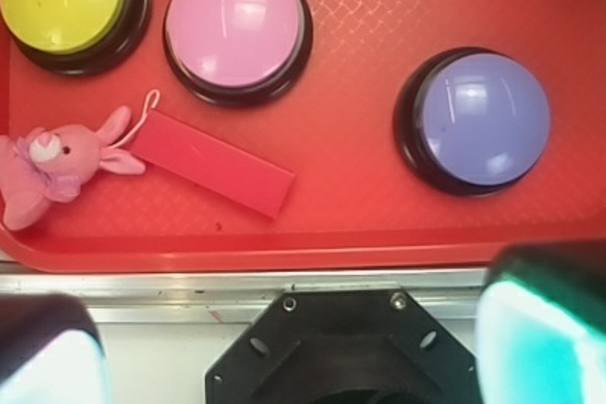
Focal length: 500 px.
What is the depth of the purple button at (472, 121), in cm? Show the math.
True size: about 8.7 cm
Edges: (397, 121), (549, 121)
Size in pixels = 549 - 397 = 152 px
Distance = focal length * true size / size in pixels = 500 * 8.7 / 152 = 28.6 cm
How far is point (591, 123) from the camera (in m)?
0.320
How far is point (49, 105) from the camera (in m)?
0.319
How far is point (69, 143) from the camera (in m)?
0.298
